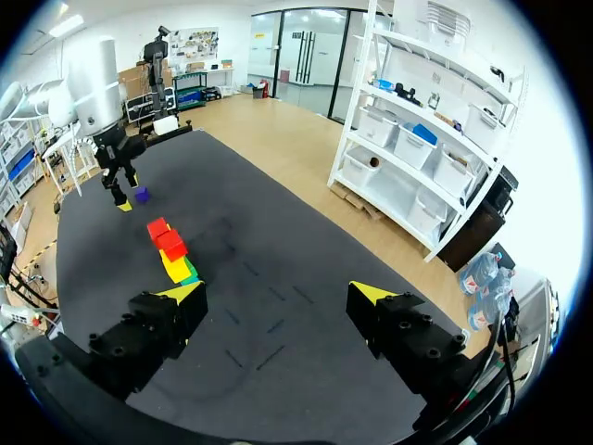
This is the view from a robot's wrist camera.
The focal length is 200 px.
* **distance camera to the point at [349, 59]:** 2.22 meters
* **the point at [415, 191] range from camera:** 1.58 meters
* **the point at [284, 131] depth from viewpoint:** 2.49 meters
